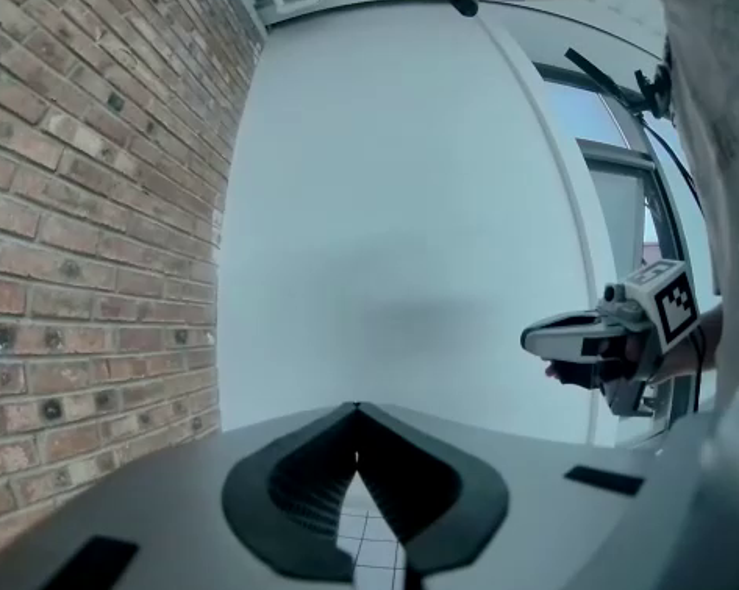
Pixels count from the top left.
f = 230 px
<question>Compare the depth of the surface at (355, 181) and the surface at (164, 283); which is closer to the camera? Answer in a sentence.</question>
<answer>Depth-wise, of the surface at (355, 181) and the surface at (164, 283), the nearer is the surface at (164, 283).</answer>
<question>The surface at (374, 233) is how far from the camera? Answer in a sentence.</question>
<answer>The camera's distance to the surface at (374, 233) comes out to 23.4 inches.</answer>
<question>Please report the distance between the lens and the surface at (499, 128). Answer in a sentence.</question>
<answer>The camera's distance to the surface at (499, 128) comes out to 23.3 inches.</answer>
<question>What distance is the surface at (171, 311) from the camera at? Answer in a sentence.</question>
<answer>The surface at (171, 311) appears at a camera distance of 18.1 inches.</answer>
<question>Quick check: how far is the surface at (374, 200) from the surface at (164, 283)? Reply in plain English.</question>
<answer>Straight-line distance, the surface at (374, 200) to the surface at (164, 283): 22.3 inches.</answer>
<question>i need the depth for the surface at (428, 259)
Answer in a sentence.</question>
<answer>The distance between the lens and the surface at (428, 259) is 22.5 inches.</answer>
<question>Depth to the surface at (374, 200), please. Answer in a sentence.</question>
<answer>The depth of the surface at (374, 200) is 23.8 inches.</answer>
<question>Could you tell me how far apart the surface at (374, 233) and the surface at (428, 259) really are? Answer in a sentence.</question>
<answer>The real-world distance between the surface at (374, 233) and the surface at (428, 259) is approximately 6.1 inches.</answer>
